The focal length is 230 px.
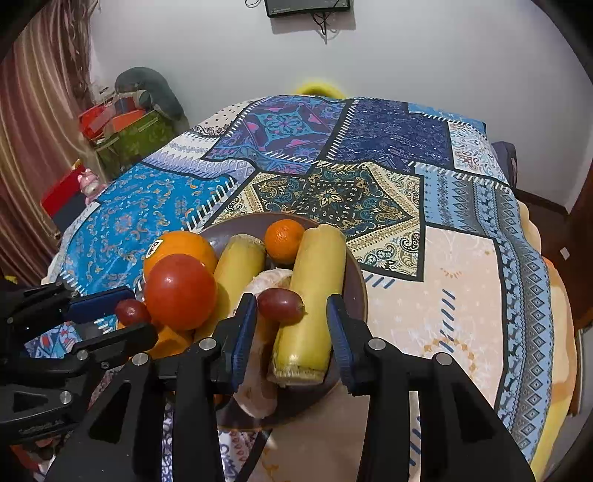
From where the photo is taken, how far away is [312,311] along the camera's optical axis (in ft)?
0.427

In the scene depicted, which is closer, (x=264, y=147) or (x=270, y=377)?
(x=270, y=377)

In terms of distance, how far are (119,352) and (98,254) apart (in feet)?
0.789

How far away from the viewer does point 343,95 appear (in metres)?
0.968

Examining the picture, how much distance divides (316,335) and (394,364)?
62 millimetres

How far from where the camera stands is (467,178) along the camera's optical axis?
0.255 meters

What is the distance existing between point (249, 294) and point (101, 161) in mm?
1688

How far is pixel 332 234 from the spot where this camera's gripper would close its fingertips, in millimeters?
61

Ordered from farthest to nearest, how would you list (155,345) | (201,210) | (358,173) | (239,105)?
(239,105), (358,173), (201,210), (155,345)

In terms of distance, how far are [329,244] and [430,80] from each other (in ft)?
3.928

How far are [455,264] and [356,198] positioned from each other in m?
0.140

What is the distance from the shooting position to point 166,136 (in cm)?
125.0

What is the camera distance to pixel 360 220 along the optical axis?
0.792 feet

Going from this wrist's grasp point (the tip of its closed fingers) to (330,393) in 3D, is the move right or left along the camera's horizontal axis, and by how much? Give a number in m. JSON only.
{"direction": "right", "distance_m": 0.023}

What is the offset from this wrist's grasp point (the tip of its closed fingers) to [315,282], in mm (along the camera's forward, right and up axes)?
(12, 15, 14)

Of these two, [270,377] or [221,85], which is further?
[221,85]

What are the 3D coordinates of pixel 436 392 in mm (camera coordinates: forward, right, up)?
(52, 48, -48)

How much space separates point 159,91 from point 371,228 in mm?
1502

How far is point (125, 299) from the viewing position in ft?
0.419

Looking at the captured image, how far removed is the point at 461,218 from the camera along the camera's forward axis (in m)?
0.222

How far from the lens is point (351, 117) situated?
0.390 meters

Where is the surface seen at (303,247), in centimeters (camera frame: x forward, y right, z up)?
(16.1, 1.0, -0.1)

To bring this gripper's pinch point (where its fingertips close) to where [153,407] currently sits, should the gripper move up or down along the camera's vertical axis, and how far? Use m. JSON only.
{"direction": "down", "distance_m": 0.017}

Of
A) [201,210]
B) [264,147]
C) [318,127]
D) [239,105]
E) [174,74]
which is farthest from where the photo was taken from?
[174,74]

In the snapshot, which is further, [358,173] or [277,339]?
[358,173]

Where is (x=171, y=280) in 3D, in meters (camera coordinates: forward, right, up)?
(0.115, -0.066, -0.019)

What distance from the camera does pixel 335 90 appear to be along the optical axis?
96.0 cm
